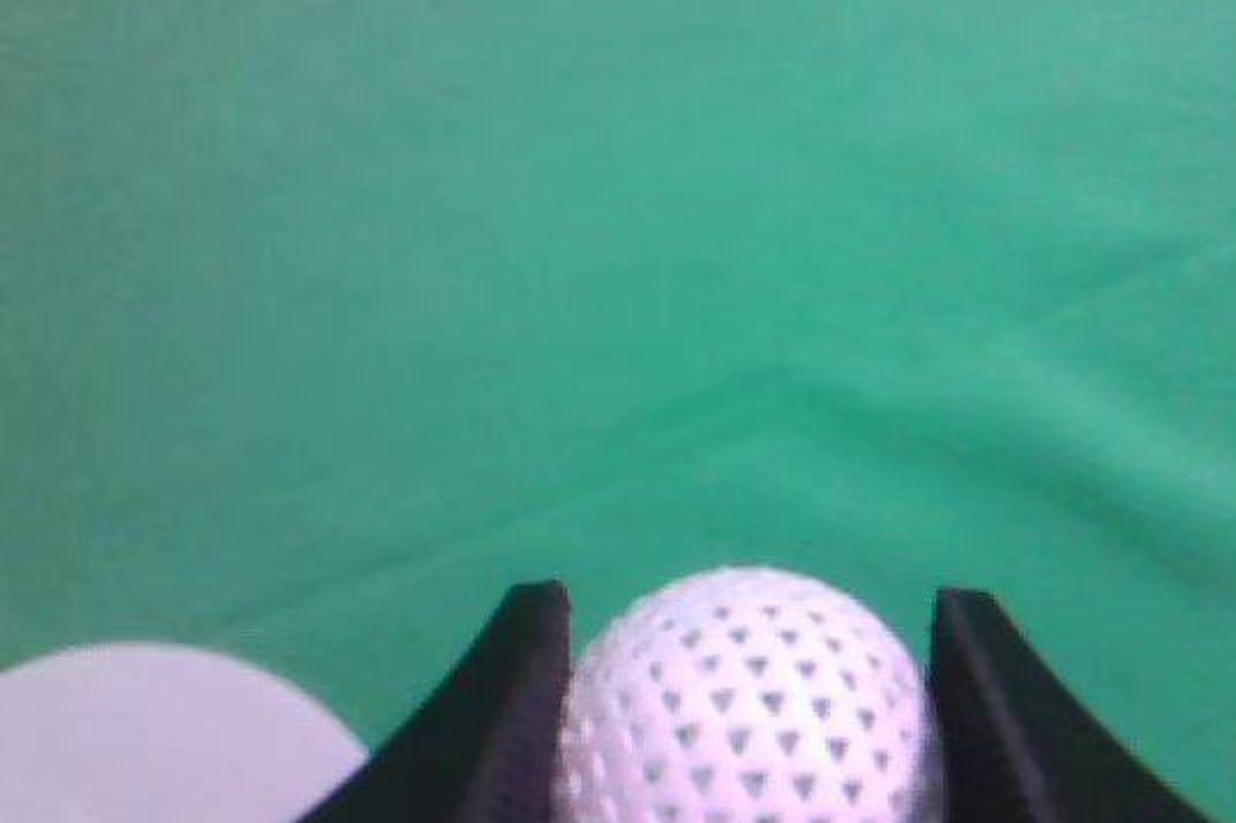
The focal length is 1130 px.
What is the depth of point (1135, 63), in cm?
22.4
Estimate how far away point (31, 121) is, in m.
0.246
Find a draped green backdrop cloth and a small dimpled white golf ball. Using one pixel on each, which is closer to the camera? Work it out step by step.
Draped green backdrop cloth: pixel (884, 231), depth ≈ 23.1 cm
Small dimpled white golf ball: pixel (750, 778), depth ≈ 9.8 cm
Comparison: 9.8 < 23.1
Answer: small dimpled white golf ball
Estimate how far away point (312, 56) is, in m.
0.240
